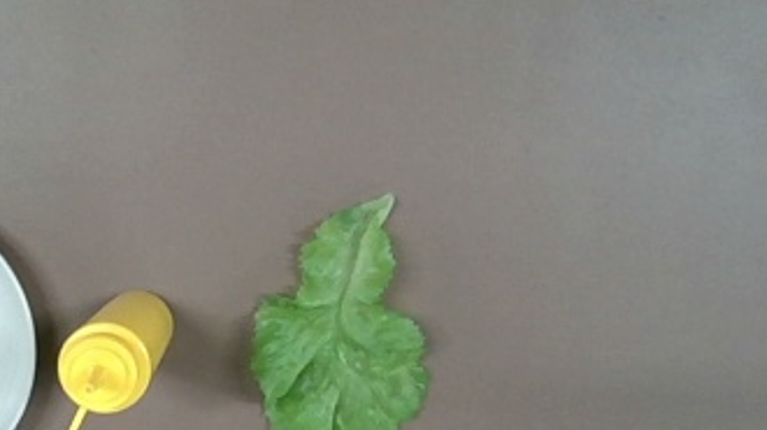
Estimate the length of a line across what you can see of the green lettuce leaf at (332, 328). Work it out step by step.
Actual size ≈ 9.7 cm
Opposite edges: (253, 345), (401, 314)
Size in pixels = √((401 - 253)² + (345 - 314)²) = 151 px
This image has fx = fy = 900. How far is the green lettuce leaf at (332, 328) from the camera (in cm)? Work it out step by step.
Depth = focal length × actual size / size in pixels = 900 × 9.7 / 151 = 57.8 cm
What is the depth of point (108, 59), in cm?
57.7
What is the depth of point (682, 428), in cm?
60.6
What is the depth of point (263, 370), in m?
0.582
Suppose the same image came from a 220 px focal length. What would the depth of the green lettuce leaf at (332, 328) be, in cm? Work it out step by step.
Depth = focal length × actual size / size in pixels = 220 × 9.7 / 151 = 14.1 cm
